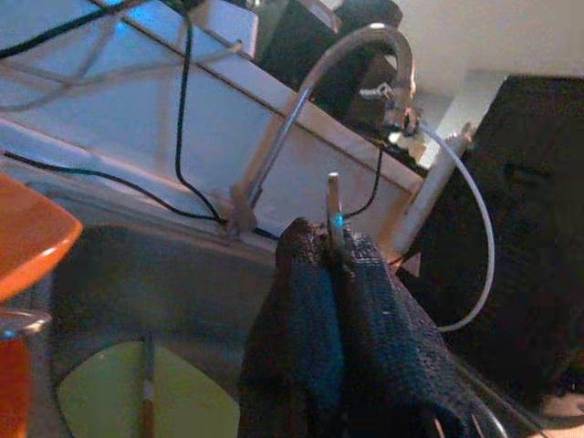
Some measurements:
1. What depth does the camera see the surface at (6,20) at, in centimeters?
About 35.7 centimeters
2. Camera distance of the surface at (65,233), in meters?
About 0.185 meters
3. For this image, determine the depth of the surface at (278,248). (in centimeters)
About 8.5 centimeters
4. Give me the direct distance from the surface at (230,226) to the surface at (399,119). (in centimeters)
About 28.0 centimeters
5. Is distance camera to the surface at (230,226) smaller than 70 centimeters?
Yes
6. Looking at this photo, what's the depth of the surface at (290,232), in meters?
About 0.088 meters
